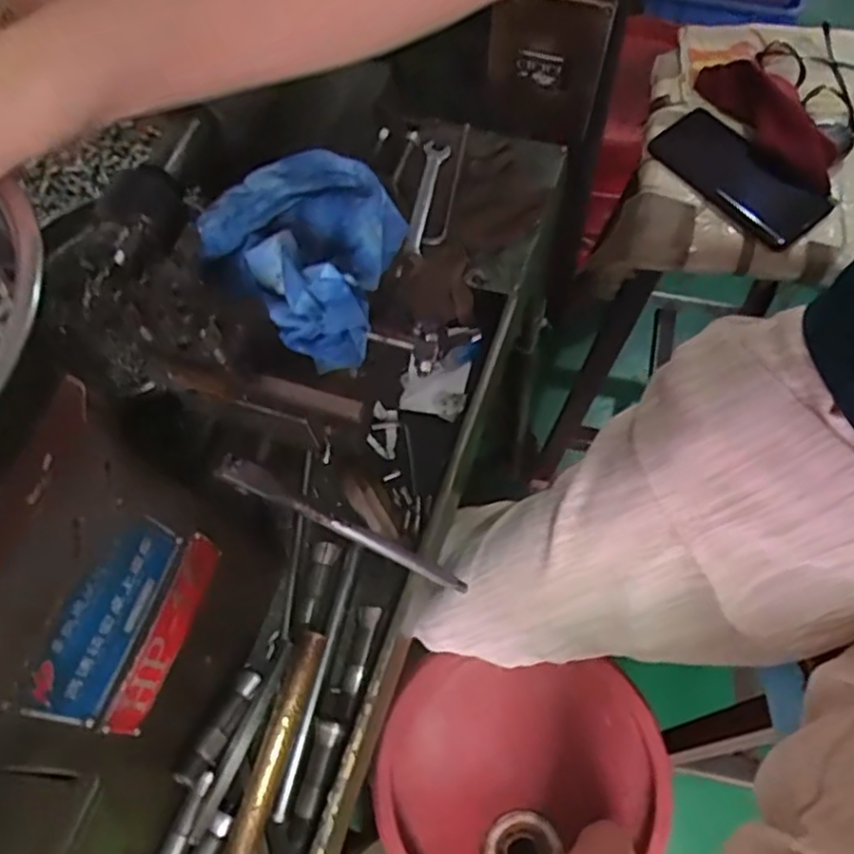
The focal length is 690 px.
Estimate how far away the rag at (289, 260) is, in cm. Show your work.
Opposite edges: (214, 201), (363, 362)
Actual span ≈ 11.1 cm
Apparent span = √((363 − 214)² + (362 − 201)²) = 219 px
Distance from the camera = focal length × actual span / apparent span = 690 × 11.1 / 219 = 35.0 cm
